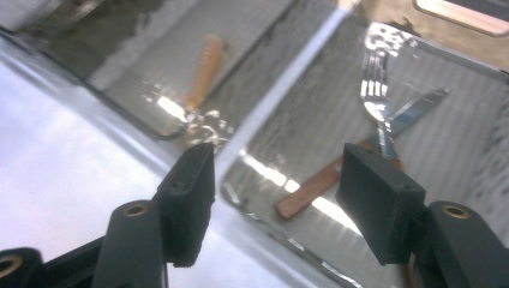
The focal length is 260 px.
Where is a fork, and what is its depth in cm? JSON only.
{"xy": [373, 87], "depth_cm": 25.7}
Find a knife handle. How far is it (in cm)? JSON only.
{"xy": [295, 201], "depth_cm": 20.7}
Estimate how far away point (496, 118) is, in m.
0.236
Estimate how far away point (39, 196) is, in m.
0.240
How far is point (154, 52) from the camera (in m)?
0.298
